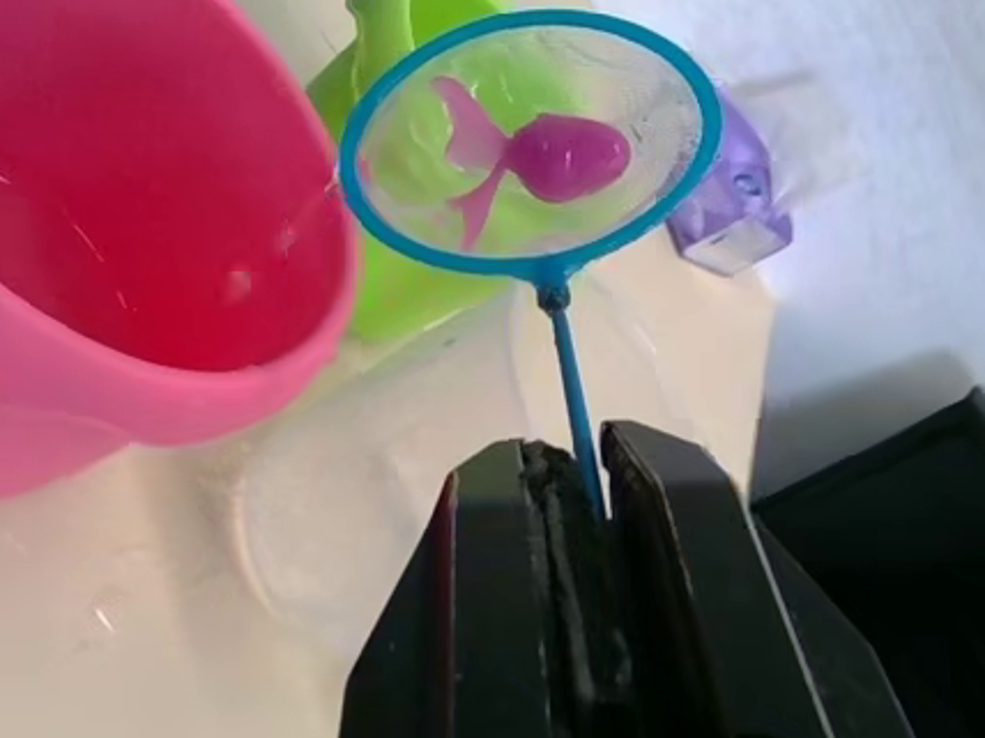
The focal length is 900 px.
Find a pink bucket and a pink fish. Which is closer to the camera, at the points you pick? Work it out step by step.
Pink bucket: at (65, 244), depth ≈ 23.7 cm
Pink fish: at (567, 159), depth ≈ 17.5 cm
Depths: 17.5 < 23.7
Closer to the camera: pink fish
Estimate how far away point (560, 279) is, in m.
0.165
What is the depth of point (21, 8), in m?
0.188
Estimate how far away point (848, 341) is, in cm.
79.7
